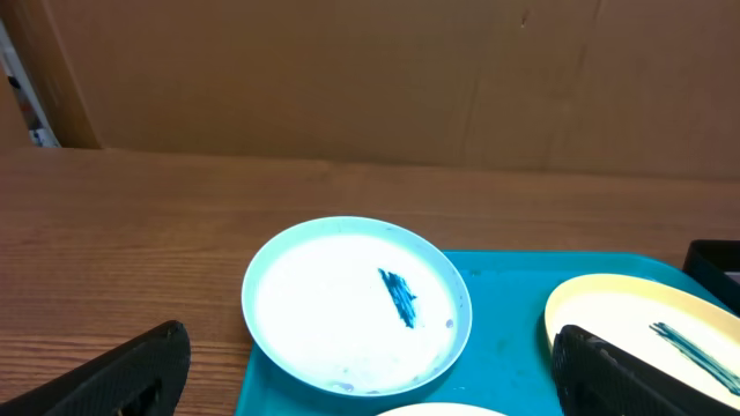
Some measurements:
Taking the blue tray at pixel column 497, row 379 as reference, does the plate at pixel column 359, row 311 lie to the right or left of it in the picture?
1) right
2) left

2

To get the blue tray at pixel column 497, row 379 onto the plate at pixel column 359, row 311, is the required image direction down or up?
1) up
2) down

1

